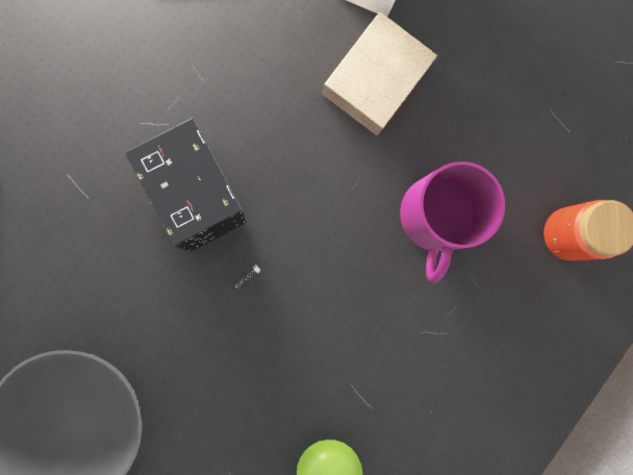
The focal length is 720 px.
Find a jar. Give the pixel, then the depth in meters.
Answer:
(591, 230), 0.715 meters

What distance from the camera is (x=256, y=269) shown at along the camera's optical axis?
782mm

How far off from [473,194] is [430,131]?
0.09 m

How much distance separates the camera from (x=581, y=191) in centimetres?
82.4

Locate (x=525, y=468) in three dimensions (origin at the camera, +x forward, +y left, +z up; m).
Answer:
(0.802, -0.233, -0.258)

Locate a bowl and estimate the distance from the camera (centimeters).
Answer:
(62, 425), 76.3 centimeters

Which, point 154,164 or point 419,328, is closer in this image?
point 154,164

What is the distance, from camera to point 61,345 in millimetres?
771

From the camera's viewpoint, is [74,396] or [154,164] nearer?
[154,164]

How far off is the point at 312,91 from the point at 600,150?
0.34 meters

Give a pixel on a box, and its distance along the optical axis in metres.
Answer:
[186, 186], 0.637 metres

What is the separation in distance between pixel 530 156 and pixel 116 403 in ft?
1.75

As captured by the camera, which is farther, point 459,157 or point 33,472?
point 459,157

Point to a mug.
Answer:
(452, 211)

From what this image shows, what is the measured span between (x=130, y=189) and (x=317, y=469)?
358mm

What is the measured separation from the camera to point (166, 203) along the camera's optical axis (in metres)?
0.64

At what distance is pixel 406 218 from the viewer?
77.6 centimetres

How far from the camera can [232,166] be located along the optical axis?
2.611 feet

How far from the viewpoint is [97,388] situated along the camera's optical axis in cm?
76.6

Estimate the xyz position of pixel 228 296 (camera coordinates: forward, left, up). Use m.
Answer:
(0.788, 0.097, -0.065)

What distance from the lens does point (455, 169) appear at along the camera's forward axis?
741 mm
